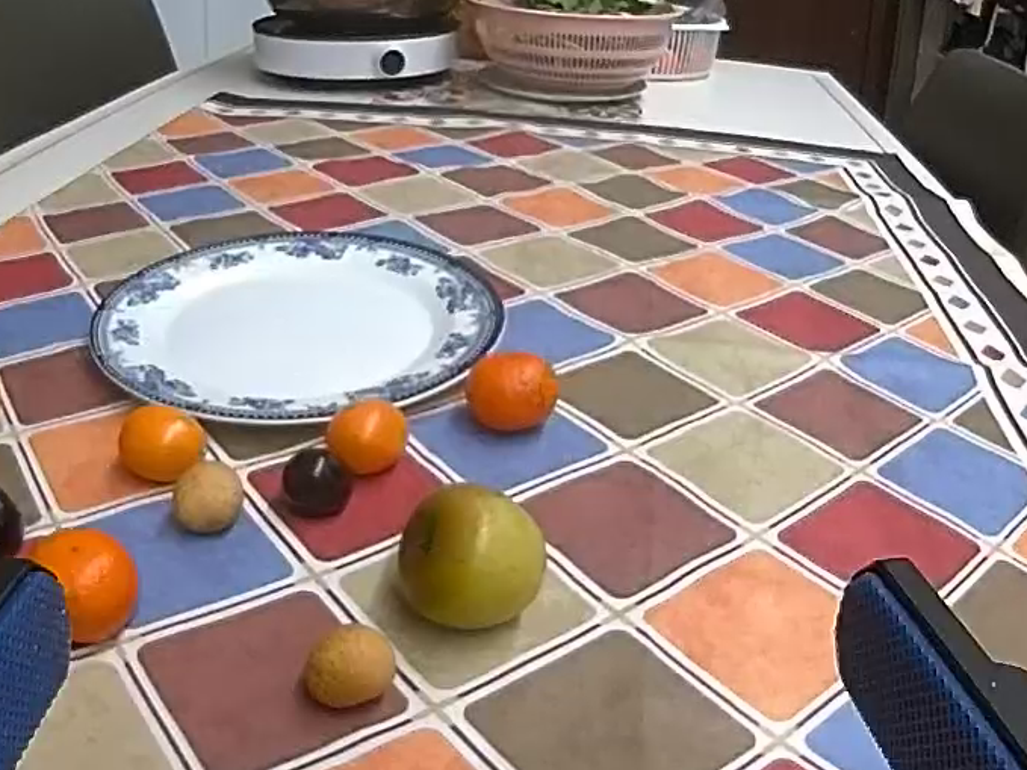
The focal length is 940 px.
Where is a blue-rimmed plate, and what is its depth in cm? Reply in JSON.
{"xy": [276, 327], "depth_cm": 49.5}
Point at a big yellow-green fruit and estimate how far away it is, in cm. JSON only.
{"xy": [469, 552], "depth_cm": 28.5}
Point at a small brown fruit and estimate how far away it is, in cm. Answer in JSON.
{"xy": [351, 661], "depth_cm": 26.1}
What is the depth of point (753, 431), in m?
0.422
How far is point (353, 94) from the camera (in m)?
1.026
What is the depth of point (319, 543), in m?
0.342
